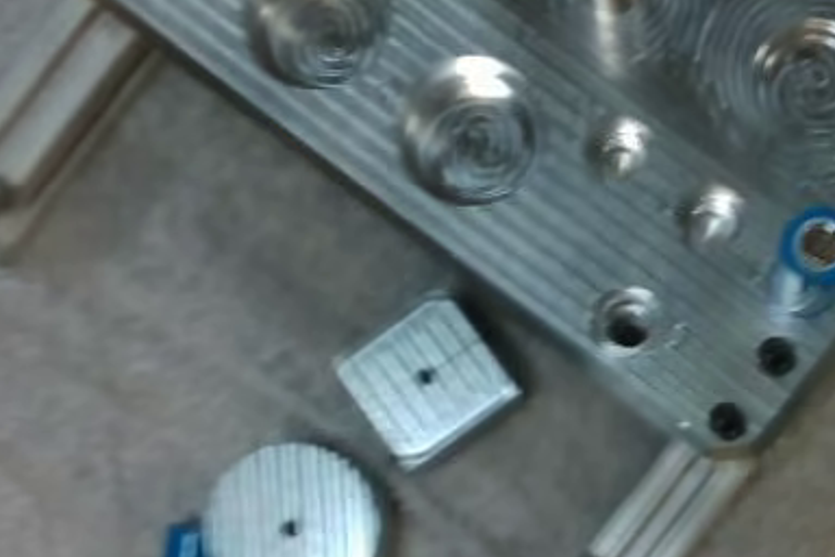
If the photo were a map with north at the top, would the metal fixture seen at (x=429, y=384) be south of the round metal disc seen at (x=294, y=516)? no
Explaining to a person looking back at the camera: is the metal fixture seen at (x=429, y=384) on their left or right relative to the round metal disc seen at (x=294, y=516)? left
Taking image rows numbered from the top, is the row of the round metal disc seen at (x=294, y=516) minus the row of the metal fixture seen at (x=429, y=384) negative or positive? positive
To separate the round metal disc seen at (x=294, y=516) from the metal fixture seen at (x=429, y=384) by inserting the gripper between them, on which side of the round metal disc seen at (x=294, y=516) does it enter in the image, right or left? right
